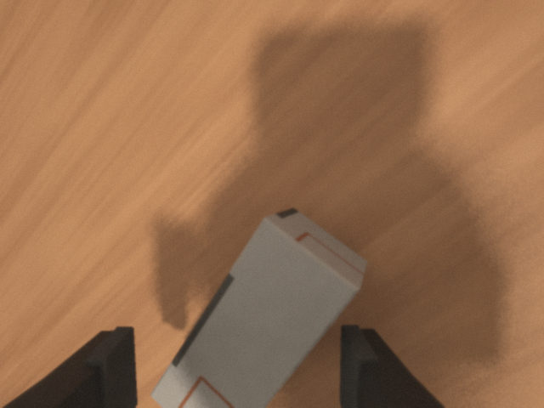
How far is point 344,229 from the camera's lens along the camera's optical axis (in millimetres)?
115

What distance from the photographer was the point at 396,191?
108 mm

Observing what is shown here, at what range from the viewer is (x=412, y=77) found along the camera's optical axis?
10.4cm

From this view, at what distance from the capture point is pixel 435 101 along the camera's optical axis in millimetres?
102

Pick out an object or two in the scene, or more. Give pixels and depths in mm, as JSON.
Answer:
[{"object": "box", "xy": [263, 317], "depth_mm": 94}]

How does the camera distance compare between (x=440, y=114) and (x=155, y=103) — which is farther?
(x=155, y=103)

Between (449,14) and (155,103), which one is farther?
(155,103)

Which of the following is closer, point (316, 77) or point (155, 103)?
point (316, 77)

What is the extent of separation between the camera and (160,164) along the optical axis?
14.0 cm

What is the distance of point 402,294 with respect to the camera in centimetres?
11.0

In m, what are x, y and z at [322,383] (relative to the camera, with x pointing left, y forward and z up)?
(-0.019, 0.123, -0.068)

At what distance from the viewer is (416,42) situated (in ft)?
0.336

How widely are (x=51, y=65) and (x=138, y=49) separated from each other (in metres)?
0.053

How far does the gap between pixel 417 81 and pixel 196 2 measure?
9.0 centimetres

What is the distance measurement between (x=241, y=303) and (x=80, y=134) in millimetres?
119

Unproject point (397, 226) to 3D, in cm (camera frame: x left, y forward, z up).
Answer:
(-4.2, 10.9, -0.8)

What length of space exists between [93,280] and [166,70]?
0.106 meters

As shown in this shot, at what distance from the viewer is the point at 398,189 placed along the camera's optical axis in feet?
0.354
